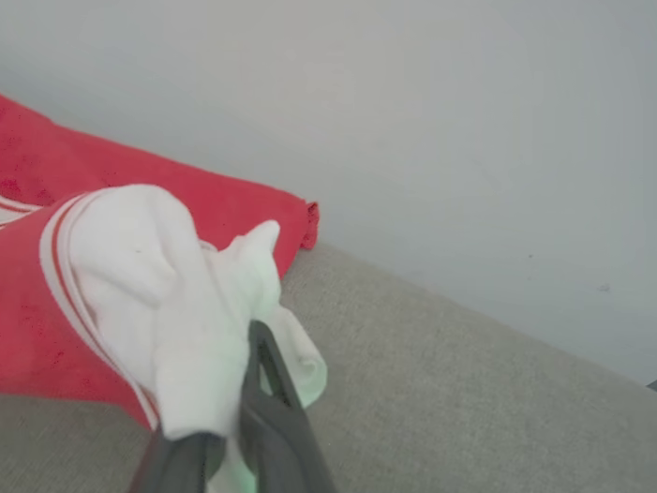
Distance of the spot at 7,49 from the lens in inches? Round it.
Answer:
16
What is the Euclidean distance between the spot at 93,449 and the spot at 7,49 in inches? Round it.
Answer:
16
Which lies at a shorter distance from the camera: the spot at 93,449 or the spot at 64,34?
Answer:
spot at 93,449
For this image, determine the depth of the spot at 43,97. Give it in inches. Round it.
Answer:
17
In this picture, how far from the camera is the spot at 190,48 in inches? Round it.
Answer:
15
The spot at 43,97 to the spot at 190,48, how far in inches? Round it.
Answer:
7
